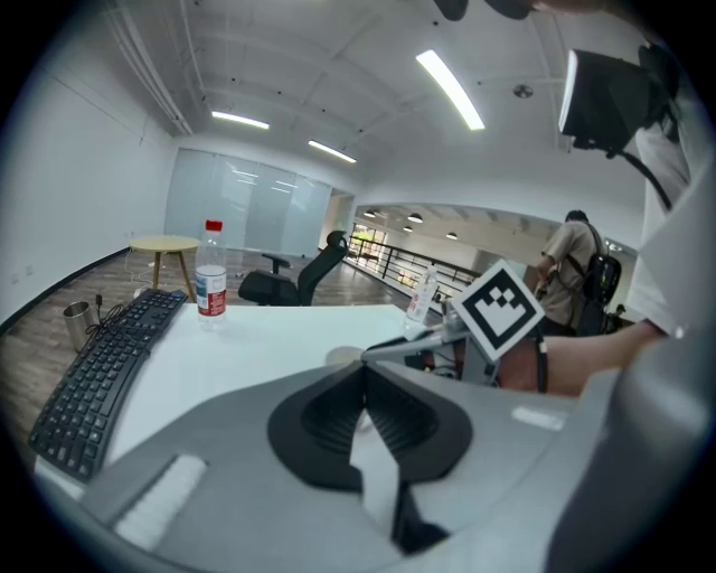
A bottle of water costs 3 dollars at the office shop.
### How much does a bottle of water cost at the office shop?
A bottle of water costs 3 dollars.

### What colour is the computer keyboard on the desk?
Black

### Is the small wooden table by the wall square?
No, its top is round.

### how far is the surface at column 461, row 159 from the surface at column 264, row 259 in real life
4.47 m

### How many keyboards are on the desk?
One

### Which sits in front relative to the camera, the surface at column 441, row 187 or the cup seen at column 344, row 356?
the cup seen at column 344, row 356

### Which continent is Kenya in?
Kenya is in Africa.

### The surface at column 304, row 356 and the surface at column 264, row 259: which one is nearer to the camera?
the surface at column 304, row 356

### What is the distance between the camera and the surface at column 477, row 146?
2.10 m

